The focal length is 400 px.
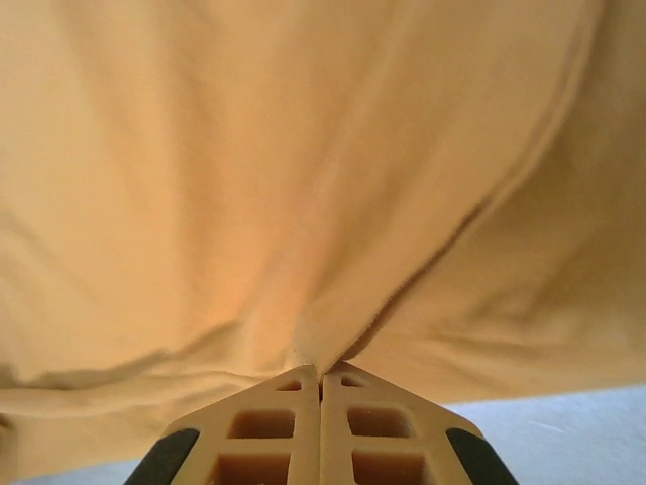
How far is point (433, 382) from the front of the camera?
0.15 m

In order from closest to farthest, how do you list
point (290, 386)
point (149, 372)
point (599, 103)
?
point (290, 386) < point (599, 103) < point (149, 372)

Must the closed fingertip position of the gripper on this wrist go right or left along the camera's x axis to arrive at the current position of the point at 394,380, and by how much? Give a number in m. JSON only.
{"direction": "right", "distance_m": 0.028}

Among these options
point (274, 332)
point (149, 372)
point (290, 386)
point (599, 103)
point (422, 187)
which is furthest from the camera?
point (149, 372)

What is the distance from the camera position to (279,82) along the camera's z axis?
149 mm

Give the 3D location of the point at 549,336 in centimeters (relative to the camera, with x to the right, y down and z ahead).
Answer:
(7.3, 3.1, 12.5)

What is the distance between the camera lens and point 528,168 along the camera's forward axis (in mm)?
115

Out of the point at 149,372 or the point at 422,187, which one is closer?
the point at 422,187

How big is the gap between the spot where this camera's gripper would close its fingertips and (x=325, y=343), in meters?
0.06

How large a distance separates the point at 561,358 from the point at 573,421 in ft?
0.08

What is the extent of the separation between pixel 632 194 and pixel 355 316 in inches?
3.63

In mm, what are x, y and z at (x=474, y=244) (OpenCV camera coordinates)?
(50, 1, 128)

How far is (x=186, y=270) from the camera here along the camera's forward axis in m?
0.20

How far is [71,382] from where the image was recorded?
11.25 inches

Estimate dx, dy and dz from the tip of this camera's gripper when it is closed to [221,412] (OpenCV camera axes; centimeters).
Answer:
(-1.8, -0.4, -2.5)

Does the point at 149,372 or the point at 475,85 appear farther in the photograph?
the point at 149,372

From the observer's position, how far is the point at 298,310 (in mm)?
164

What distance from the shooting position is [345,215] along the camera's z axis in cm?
14.5

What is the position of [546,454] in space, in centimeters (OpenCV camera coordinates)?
(7.8, 7.4, 13.6)

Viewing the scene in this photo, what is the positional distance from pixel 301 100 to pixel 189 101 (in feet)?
0.18

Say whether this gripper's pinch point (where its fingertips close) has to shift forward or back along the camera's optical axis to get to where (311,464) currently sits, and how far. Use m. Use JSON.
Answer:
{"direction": "back", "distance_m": 0.038}

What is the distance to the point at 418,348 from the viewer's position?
145 millimetres

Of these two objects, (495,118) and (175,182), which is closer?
(495,118)

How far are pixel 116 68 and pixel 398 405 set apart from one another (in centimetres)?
19.7

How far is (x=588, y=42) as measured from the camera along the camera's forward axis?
0.10 m

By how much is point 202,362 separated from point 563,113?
187 millimetres

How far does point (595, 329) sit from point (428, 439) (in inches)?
3.45
